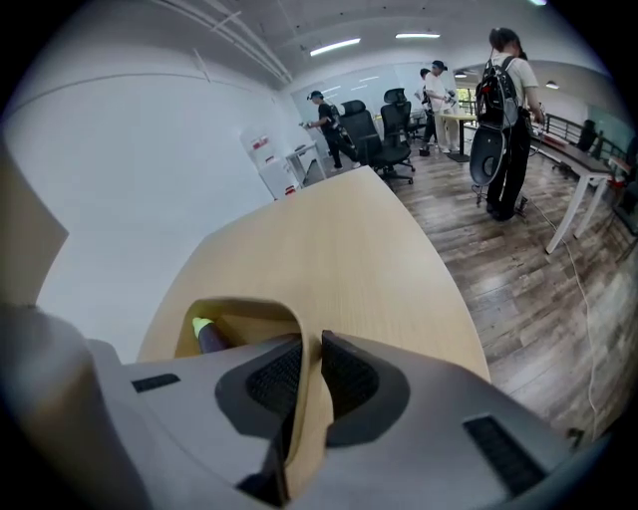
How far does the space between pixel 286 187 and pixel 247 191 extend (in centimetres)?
50.8

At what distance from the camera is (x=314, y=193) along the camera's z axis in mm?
506

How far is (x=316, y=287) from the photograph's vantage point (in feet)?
0.766

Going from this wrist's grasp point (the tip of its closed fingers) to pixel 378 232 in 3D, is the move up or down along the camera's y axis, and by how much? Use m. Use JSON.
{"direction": "up", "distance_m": 0.096}

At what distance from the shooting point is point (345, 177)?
1.664 feet

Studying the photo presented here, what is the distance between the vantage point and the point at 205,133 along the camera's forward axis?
2.768 ft

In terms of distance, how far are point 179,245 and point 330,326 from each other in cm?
91.3

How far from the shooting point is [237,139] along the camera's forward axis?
1.222m

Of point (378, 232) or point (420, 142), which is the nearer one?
point (378, 232)

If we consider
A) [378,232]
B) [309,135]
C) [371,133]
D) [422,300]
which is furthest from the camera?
[309,135]

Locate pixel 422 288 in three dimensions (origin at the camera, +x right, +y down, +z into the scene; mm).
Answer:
(130, 41, 167)

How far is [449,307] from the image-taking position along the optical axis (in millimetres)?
137

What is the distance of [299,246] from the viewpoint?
1.067ft

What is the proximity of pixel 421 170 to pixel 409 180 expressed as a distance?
47.8 centimetres

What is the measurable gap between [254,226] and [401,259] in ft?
1.593

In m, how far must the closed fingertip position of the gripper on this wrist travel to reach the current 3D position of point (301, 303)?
0.120

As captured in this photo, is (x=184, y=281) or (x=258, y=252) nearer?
(x=258, y=252)

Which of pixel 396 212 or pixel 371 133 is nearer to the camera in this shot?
pixel 396 212

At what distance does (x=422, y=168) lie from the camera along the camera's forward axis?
71.10 inches

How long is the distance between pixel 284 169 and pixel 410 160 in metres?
2.153

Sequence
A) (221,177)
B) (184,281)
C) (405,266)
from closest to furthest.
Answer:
(405,266) < (184,281) < (221,177)

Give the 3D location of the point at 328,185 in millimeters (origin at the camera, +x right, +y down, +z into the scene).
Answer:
(32, -253, 509)

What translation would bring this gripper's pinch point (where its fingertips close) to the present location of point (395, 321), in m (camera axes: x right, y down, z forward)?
(0.095, 0.023, 0.049)

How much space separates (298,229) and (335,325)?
26.1 centimetres

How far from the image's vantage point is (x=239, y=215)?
114.5cm

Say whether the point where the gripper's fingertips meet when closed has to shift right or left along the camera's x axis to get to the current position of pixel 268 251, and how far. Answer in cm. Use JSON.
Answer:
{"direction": "left", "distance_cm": 11.9}

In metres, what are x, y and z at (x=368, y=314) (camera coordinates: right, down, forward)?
(0.060, 0.072, 0.174)
